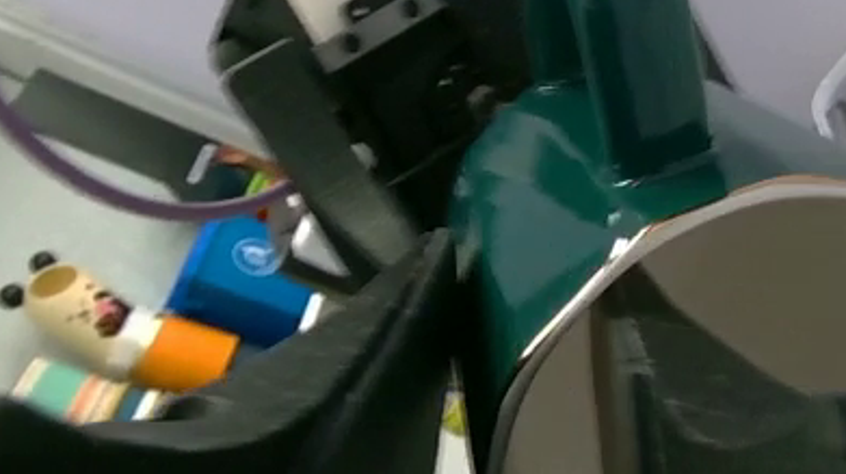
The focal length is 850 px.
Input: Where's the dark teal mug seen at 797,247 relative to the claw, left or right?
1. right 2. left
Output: 1. right
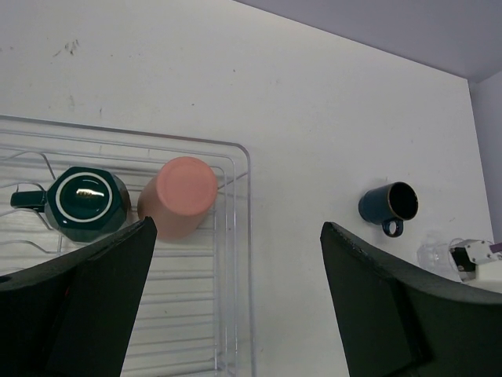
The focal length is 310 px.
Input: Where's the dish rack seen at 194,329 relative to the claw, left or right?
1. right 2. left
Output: 2. left
